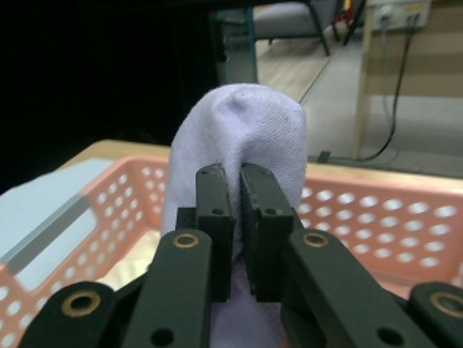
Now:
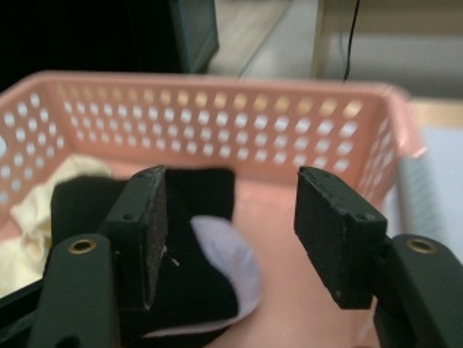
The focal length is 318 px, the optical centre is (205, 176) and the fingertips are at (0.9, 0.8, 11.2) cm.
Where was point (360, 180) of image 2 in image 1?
[452, 280]
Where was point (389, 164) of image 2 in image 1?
out of view
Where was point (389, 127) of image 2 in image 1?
out of view
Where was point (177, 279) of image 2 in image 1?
out of view
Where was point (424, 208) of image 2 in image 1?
out of view
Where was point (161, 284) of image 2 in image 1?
out of view
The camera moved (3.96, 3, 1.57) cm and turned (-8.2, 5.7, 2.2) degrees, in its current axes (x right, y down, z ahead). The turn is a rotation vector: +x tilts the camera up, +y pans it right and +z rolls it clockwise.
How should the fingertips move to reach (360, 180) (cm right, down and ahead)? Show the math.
Same point in image 1: (452, 280)
Lens distortion: small
With the camera's turn undone = (452, 280) rotated by (8.2, -5.7, -2.2) degrees = (401, 218)
Disparity in x = 401 - 360 = 41 px
Pixels from centre = 401 - 205 = 196 px
Depth = (focal length * move right - pixels from centre * move ahead) / disparity = (318 * 3.96 - 196 * 1.57) / 41 = (1259.28 - 307.72) / 41 = 951.56 / 41 = 23.2 cm
Right of the camera = (x - centre x) * depth / focal length = (360 - 205) * 23.2 / 318 = 11.3 cm
Down from the camera = (y - centre y) * depth / focal length = (180 - 176) * 23.2 / 318 = 0.3 cm
Offset = (right, down, depth) - fingertips = (11.3, 0.3, 23.2) - (0.9, 0.8, 11.2) = (10.4, -0.5, 12.0) cm
Would the fingertips close on that exact spot? no
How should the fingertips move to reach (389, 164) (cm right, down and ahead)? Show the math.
Same point in image 1: out of view, so can't triangulate
Estimated depth ~ 16.4 cm
Right of the camera = (x - centre x) * depth / focal length = (389 - 205) * 16.4 / 318 = 9.5 cm
Down from the camera = (y - centre y) * depth / focal length = (164 - 176) * 16.4 / 318 = -0.6 cm
Offset = (right, down, depth) - fingertips = (9.5, -0.6, 16.4) - (0.9, 0.8, 11.2) = (8.6, -1.4, 5.2) cm
Would the fingertips close on that exact spot? no
